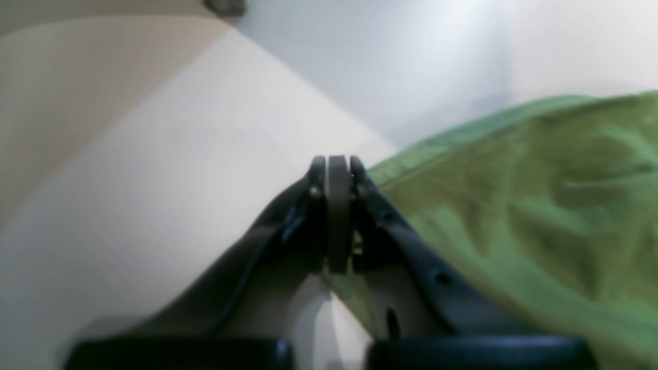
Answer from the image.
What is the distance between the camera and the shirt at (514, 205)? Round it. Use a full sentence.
From the viewpoint of this photo, the shirt at (514, 205) is 0.14m away.
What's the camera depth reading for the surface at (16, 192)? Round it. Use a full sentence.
The range from the camera to the surface at (16, 192) is 0.12m.
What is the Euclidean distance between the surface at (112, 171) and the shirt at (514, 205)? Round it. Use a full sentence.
From the surface at (112, 171) to the shirt at (514, 205) it is 0.19m.
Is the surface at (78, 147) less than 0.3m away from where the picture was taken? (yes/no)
yes
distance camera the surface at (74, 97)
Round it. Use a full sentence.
The range from the camera to the surface at (74, 97) is 0.14m.
